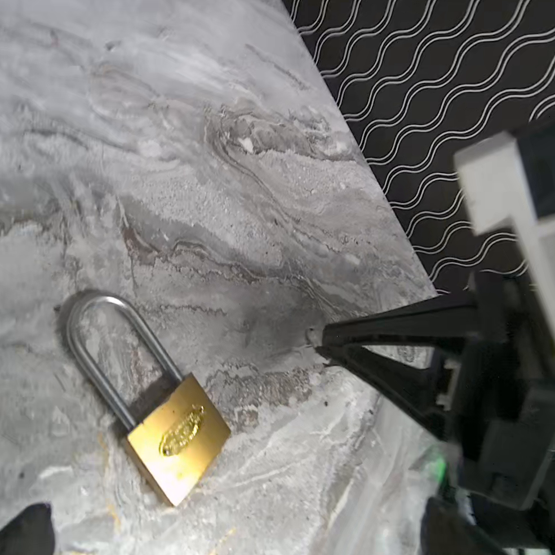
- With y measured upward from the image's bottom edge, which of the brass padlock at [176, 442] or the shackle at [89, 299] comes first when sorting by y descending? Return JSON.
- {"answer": "the shackle"}
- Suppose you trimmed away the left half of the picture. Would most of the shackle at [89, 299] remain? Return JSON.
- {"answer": "no"}
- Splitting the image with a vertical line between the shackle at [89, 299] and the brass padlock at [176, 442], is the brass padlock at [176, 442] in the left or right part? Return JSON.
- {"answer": "right"}
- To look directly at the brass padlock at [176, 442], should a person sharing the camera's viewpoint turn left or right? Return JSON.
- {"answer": "left"}
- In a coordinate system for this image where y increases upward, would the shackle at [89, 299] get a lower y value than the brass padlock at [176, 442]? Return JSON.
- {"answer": "no"}
